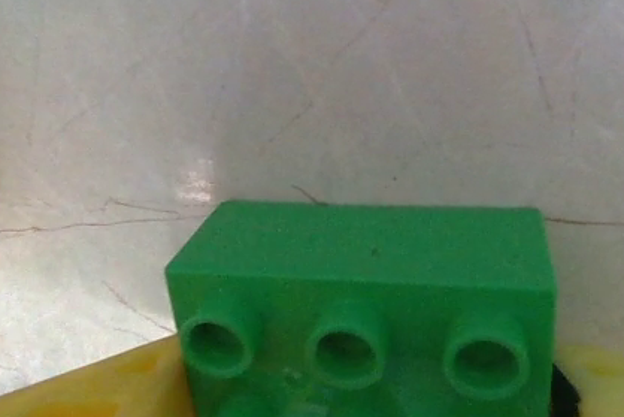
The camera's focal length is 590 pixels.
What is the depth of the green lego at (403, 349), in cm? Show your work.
Physical size ≈ 4.5 cm
Edges: (180, 343), (550, 353)
Size in pixels = sqrt((550 - 180)^2 + (353 - 343)^2) = 370 px
Depth = focal length * physical size / size in pixels = 590 * 4.5 / 370 = 7.2 cm
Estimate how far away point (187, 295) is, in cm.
7.4
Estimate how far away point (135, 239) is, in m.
0.10
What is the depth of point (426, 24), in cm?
7.4
